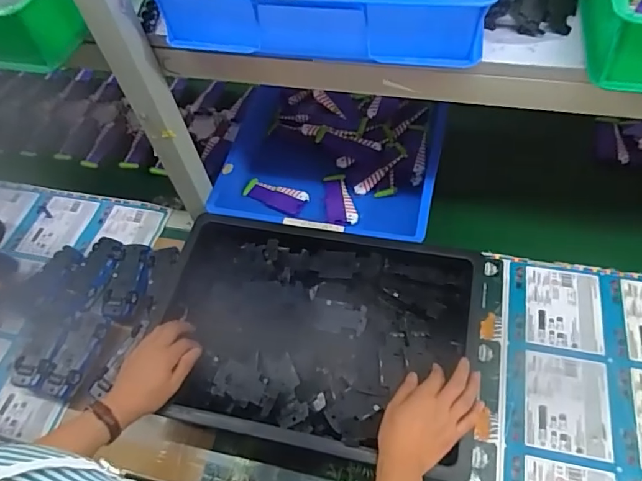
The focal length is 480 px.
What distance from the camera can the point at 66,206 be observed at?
3.128ft

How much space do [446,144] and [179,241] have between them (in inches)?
21.07

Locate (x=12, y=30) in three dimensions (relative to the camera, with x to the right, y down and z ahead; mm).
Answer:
(-332, -226, 526)

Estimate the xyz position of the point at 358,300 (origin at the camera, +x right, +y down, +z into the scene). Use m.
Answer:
(0.055, 0.088, 0.708)

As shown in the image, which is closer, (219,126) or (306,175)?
(306,175)

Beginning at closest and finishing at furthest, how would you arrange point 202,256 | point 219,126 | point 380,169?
point 202,256, point 380,169, point 219,126

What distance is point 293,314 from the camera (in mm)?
663

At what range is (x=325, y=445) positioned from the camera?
57.2 centimetres

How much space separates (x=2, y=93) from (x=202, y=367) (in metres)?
0.980

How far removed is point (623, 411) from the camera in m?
0.640

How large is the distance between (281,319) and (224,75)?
1.082 ft

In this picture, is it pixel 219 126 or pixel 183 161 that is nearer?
pixel 183 161

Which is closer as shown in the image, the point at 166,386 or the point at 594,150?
the point at 166,386

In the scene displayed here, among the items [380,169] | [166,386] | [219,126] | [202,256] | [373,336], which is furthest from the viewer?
[219,126]

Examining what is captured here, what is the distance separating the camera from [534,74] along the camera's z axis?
1.678ft

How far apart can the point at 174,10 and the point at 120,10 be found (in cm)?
7.1

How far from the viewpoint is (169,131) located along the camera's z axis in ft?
2.180

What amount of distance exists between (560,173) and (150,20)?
0.756m

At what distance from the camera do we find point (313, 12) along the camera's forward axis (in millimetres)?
481

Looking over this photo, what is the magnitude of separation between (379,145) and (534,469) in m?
0.570

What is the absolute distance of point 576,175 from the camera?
91.2 cm

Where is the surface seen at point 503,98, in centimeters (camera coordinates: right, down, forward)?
(20.8, -16.2, 54.8)

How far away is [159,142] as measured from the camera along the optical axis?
0.688 metres
